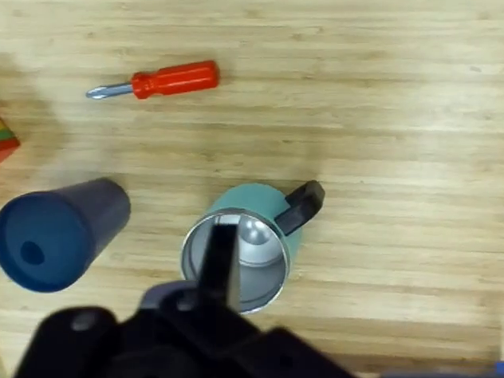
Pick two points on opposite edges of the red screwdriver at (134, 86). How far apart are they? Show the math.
Real size ≈ 13.3 cm
Opposite edges: (86, 95), (218, 73)
Size in the image = √((218 − 86)² + (95 − 73)²) = 134 px
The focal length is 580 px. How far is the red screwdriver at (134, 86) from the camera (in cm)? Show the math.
Depth = focal length × real size ÷ size in the image = 580 × 13.3 ÷ 134 = 57.6 cm
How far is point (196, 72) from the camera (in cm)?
53.9
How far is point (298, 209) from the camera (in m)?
0.474
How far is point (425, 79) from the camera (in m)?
0.531
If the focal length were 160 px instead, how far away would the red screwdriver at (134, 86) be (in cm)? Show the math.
Depth = focal length × real size ÷ size in the image = 160 × 13.3 ÷ 134 = 15.9 cm
